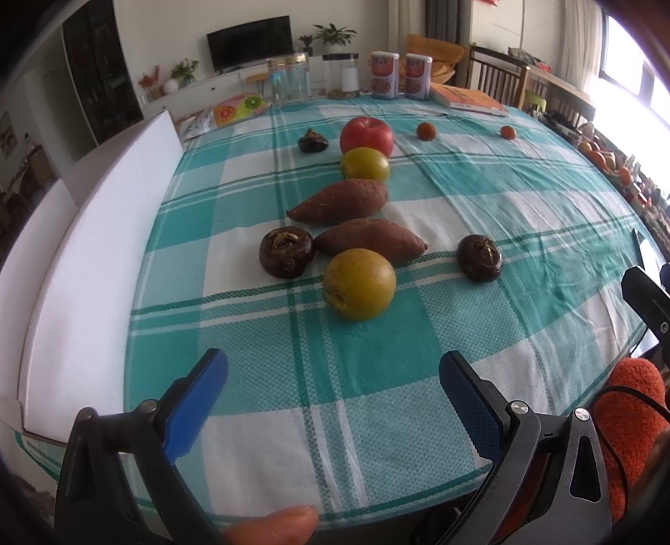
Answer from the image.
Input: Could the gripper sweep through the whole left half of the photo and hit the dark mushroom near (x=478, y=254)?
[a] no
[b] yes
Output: a
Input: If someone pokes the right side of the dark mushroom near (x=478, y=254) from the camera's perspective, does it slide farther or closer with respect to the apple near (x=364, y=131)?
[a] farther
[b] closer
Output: b
